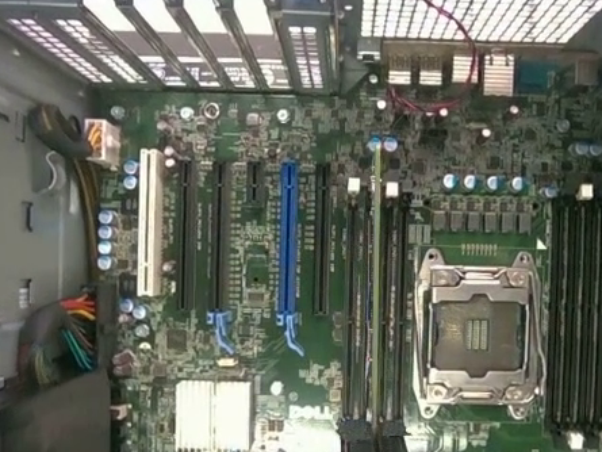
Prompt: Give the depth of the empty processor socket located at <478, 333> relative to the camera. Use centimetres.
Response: 30.9 centimetres

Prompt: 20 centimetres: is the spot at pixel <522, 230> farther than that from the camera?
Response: yes

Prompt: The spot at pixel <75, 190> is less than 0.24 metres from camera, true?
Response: no

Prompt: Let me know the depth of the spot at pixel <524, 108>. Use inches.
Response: 12.6 inches

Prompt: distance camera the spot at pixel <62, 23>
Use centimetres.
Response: 24.9 centimetres

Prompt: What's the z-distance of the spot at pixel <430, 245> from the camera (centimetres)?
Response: 31.7 centimetres

